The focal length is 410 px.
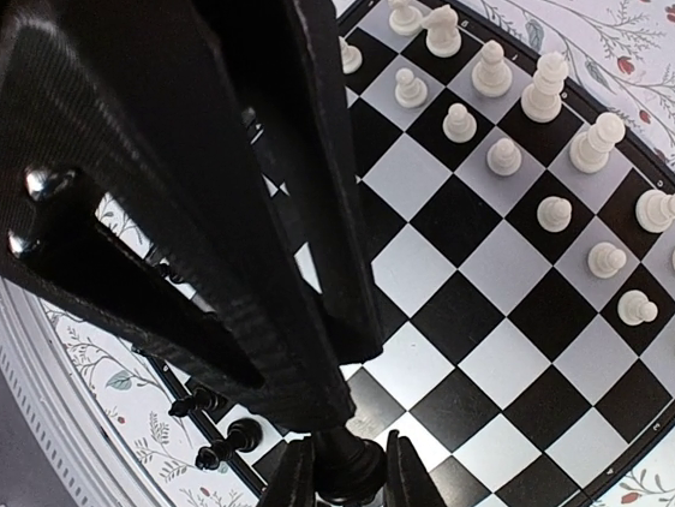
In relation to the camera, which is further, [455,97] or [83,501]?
[83,501]

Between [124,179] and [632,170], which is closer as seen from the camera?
[124,179]

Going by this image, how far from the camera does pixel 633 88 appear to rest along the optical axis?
16.8 cm

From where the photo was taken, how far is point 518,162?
0.168m

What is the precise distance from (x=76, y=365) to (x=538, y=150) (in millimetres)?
364

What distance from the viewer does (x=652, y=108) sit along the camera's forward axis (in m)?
0.164

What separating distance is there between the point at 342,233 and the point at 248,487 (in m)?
0.204

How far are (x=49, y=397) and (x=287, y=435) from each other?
26.3 cm

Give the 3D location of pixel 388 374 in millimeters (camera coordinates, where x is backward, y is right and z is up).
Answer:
(-189, 24, -58)

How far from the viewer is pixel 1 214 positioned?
5.0 centimetres

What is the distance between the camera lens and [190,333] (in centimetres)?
7.2

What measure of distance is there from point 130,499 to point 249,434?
17.3 centimetres

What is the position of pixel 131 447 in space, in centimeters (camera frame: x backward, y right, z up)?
(-26.6, -15.9, -15.0)

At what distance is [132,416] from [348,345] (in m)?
0.254

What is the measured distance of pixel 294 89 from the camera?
0.068 m

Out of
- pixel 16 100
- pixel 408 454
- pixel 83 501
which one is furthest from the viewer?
pixel 83 501

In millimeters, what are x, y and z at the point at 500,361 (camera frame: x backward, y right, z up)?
(-173, 74, -49)

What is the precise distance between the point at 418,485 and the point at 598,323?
0.446ft

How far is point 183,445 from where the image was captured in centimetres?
24.9

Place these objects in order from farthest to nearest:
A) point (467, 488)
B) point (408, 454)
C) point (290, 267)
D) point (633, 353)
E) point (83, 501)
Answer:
point (83, 501) → point (467, 488) → point (633, 353) → point (408, 454) → point (290, 267)

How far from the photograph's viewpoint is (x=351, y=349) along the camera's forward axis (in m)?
0.092

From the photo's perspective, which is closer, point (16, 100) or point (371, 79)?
point (16, 100)

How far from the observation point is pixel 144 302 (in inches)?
2.79
